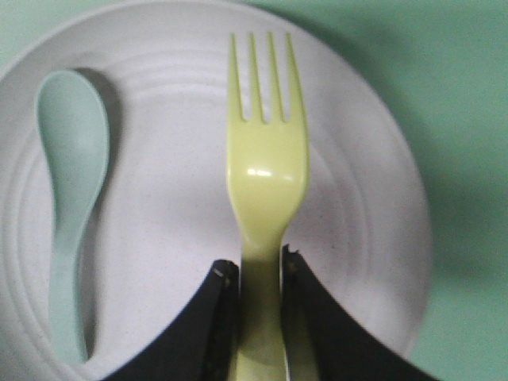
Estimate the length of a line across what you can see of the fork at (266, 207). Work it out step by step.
Physical size ≈ 1.9 cm
Edge pixels: (232, 207), (298, 207)
Size in the image = 298 − 232 = 66 px
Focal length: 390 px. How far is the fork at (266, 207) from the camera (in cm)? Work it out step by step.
Distance = focal length × physical size / size in the image = 390 × 1.9 / 66 = 11.2 cm
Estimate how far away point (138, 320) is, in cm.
21.0
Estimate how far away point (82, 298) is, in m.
0.213
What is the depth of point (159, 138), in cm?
20.5
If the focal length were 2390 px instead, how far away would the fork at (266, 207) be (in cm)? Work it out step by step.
Distance = focal length × physical size / size in the image = 2390 × 1.9 / 66 = 68.8 cm
